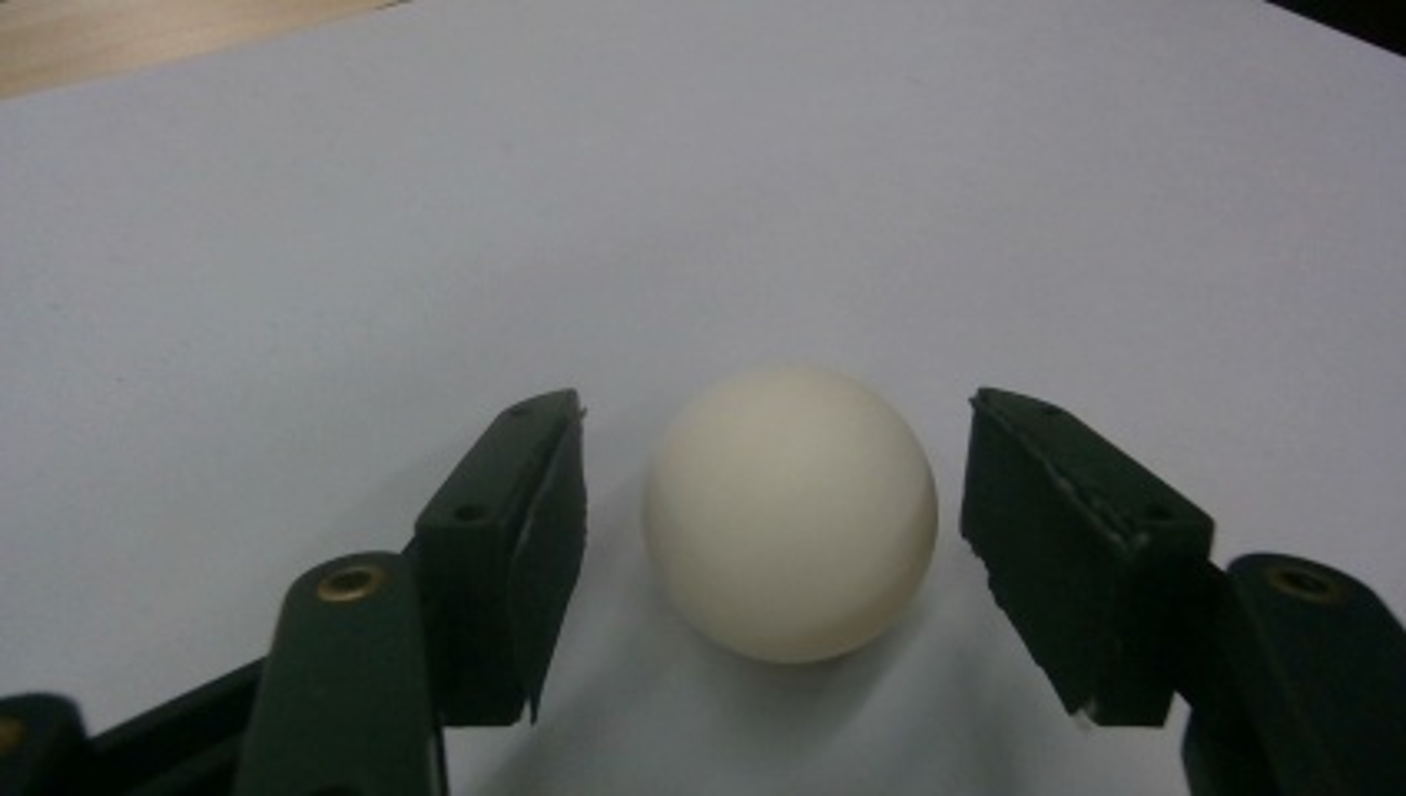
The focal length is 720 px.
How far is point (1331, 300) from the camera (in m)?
0.164
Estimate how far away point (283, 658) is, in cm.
5.5
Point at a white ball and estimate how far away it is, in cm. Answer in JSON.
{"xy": [794, 489], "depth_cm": 8.2}
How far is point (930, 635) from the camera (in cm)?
11.0
